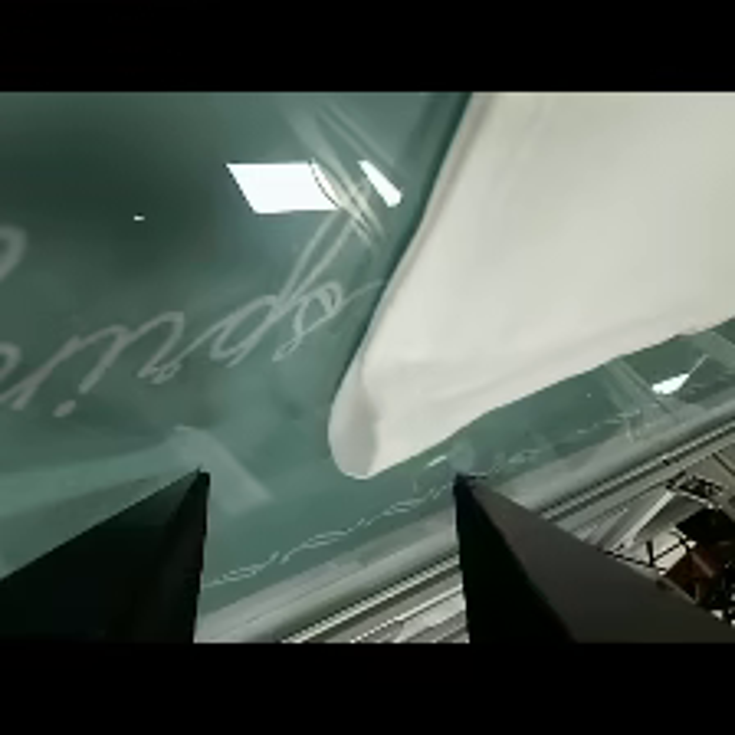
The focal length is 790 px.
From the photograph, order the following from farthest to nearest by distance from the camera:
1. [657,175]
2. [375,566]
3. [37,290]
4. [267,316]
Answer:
1. [375,566]
2. [657,175]
3. [267,316]
4. [37,290]

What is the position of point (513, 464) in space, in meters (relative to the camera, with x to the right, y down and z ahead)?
(0.073, 0.036, 0.335)

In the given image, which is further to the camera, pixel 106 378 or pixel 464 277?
pixel 464 277

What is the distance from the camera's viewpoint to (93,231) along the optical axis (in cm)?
12.7

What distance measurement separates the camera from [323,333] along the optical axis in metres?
0.184

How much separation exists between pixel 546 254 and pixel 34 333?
139 millimetres

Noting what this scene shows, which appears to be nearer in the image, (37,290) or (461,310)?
(37,290)

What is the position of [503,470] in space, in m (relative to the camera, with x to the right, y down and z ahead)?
(0.068, 0.038, 0.333)

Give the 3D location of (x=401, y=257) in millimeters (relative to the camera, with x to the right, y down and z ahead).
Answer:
(14, -28, 181)

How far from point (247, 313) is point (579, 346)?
0.515 feet

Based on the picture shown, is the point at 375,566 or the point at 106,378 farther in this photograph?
the point at 375,566

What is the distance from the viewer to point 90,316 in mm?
140

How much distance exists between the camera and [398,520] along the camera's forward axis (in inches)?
11.94

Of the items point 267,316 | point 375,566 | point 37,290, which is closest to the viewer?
point 37,290

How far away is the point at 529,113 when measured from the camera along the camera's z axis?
0.553 ft

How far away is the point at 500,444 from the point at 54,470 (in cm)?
18.9

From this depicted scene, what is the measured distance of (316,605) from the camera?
1.046ft

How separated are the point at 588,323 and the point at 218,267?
0.537ft

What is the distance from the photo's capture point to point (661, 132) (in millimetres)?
208

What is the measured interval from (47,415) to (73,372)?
11 millimetres

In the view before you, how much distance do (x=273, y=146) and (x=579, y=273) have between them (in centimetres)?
13.2

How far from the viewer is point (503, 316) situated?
229 millimetres

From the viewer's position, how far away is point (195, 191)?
13.3 cm
